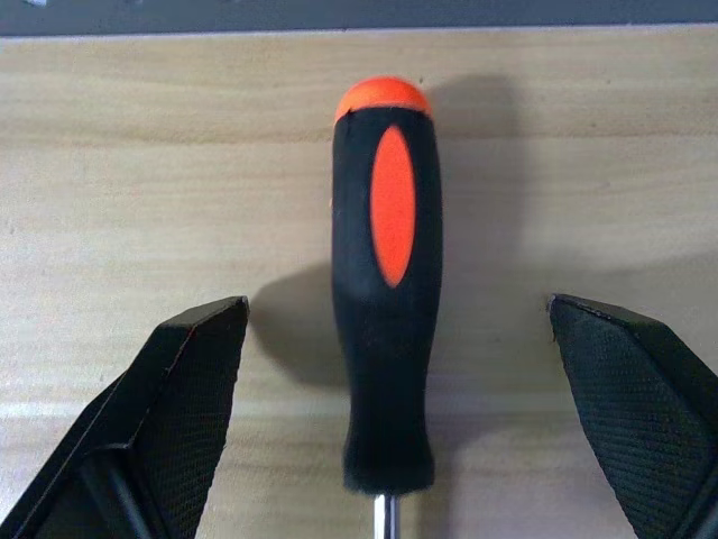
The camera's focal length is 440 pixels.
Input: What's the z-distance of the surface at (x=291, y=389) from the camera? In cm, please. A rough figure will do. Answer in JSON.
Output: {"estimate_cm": 10}
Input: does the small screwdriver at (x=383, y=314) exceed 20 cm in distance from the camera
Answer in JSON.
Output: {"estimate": false}
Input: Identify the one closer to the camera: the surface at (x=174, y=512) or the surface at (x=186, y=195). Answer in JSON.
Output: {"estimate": "surface at (x=174, y=512)"}
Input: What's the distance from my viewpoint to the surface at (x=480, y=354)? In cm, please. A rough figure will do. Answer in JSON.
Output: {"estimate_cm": 10}
